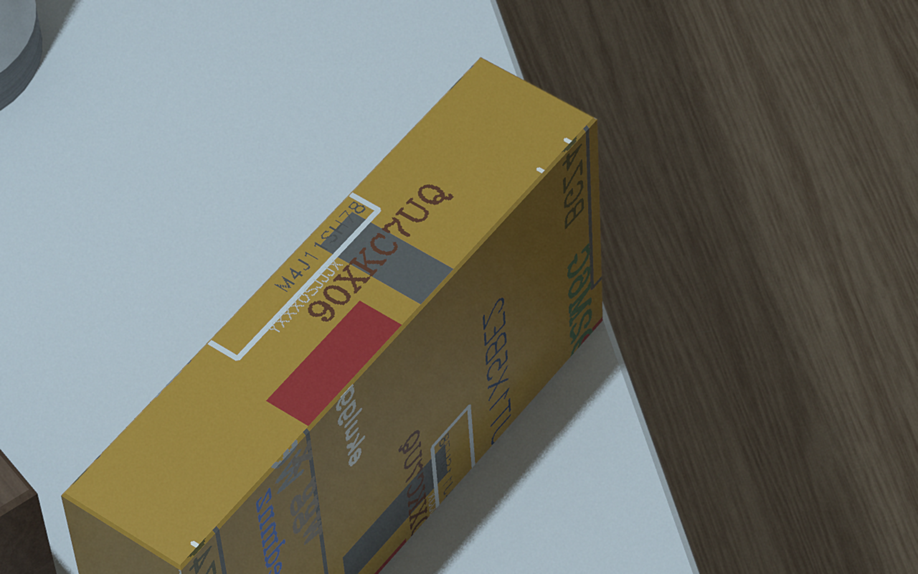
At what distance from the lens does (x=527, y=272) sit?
99.3cm

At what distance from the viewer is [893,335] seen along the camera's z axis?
1962 millimetres

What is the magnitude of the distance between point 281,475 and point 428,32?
0.23 meters

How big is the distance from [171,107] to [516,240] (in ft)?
0.55

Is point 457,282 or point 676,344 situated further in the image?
point 676,344

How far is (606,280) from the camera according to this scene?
199.2 cm

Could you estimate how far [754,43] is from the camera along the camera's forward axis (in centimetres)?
208.8

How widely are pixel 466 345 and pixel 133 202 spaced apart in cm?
14.7

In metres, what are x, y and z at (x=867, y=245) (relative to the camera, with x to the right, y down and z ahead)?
(0.215, -0.022, 1.998)

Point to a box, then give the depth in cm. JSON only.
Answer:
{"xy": [368, 355], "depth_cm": 94.0}

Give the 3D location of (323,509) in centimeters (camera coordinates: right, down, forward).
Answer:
(-3.4, 5.6, 95.6)

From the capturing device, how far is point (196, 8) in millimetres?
1131

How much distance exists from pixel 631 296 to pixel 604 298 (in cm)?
1.4

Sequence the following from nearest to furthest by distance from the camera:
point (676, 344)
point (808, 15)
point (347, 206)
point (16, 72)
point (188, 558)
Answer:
point (188, 558) < point (347, 206) < point (16, 72) < point (676, 344) < point (808, 15)

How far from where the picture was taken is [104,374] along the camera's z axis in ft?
3.44

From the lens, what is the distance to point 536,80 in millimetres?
2079

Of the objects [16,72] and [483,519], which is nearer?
[483,519]

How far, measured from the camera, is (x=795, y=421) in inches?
76.03
